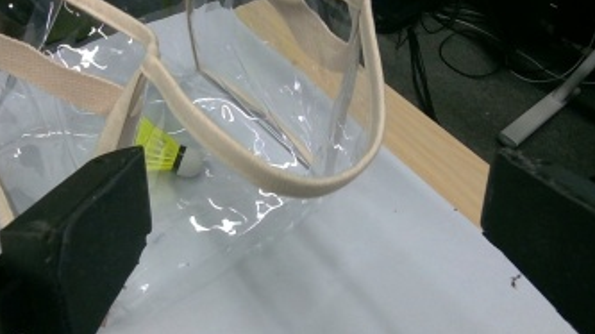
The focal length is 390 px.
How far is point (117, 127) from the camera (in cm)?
18.6
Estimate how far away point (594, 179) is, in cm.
120.3
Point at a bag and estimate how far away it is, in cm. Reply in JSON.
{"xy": [168, 38], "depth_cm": 46.5}
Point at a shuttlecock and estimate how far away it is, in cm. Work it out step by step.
Location: (168, 156)
Edges: (155, 170), (174, 139)
Span in pixels = √((174 − 155)² + (170 − 139)²) = 36 px
True span ≈ 3.2 cm
Distance = focal length × true span ÷ span in pixels = 390 × 3.2 ÷ 36 = 34.7 cm
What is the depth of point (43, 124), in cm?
35.6
